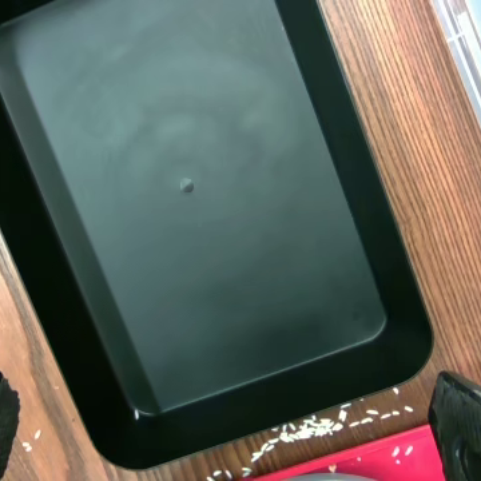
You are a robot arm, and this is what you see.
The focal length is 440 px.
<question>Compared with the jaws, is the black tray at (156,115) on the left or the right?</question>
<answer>left</answer>
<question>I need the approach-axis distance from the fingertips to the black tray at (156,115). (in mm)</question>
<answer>188 millimeters</answer>
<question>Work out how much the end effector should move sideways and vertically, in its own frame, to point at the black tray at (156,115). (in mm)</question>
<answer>39 millimeters left; 27 millimeters up</answer>
